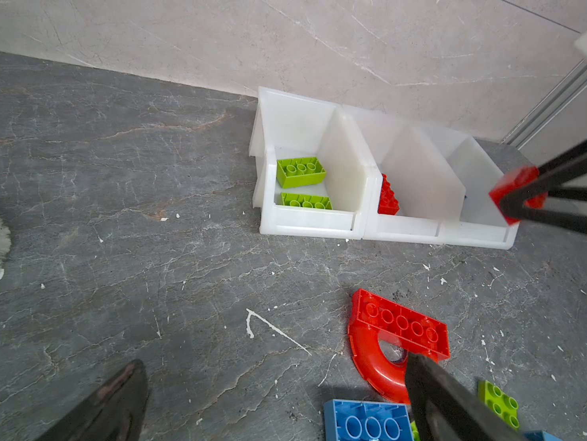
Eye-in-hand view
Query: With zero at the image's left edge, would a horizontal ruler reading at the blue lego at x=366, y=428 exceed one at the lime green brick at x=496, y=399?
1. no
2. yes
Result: 1.
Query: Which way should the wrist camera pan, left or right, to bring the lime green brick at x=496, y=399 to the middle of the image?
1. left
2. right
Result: 2.
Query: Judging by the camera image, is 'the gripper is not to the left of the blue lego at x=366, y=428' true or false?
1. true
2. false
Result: 2.
